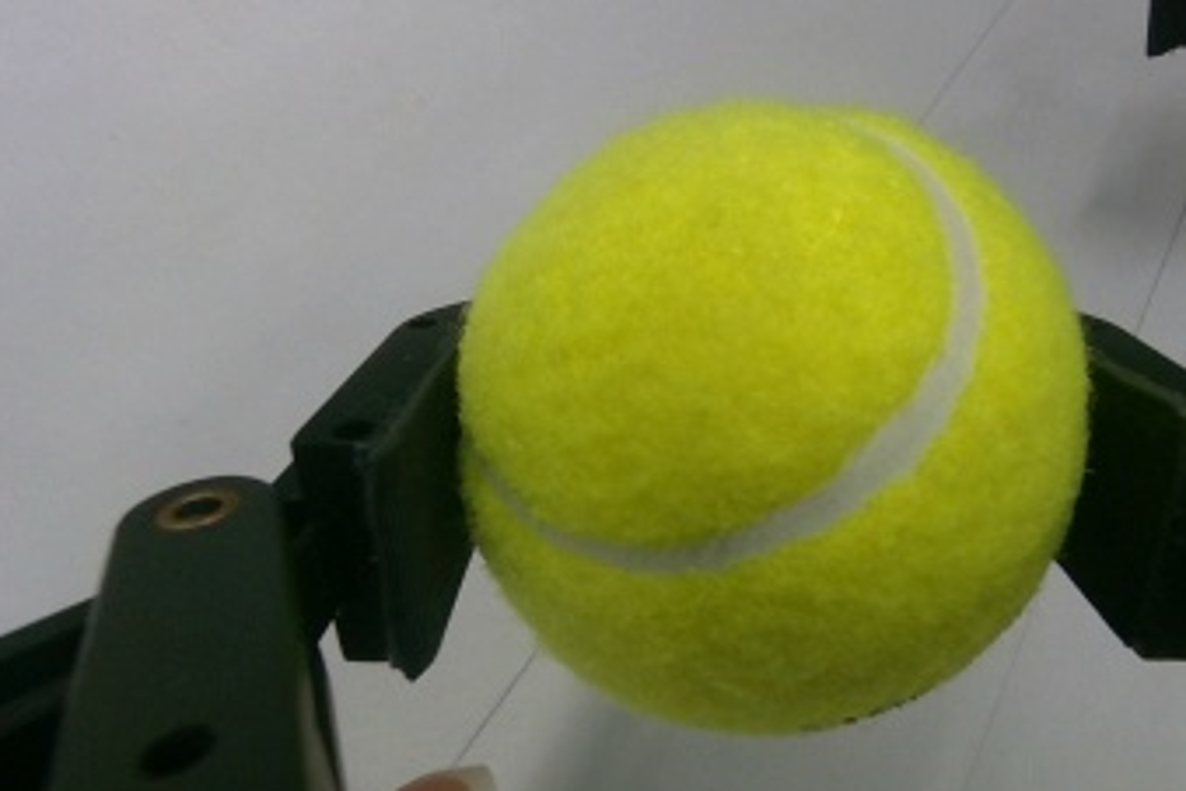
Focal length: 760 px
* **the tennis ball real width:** 6 cm
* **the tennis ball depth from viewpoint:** 6 cm
